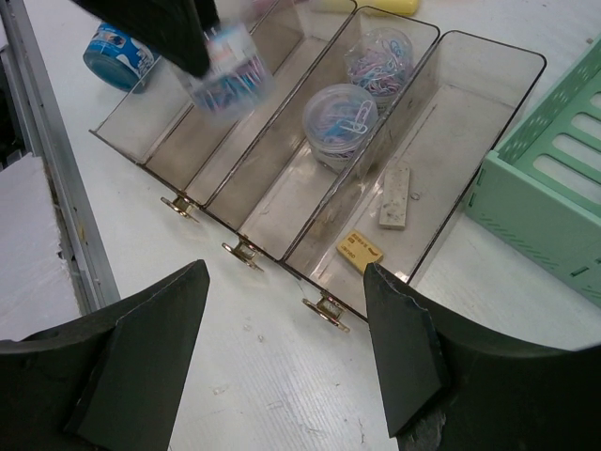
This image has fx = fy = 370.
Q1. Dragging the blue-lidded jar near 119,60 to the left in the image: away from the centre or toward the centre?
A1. Away from the centre.

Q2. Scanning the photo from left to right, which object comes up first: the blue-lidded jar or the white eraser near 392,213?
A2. The blue-lidded jar.

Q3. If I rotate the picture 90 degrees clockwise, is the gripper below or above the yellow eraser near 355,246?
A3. Above.

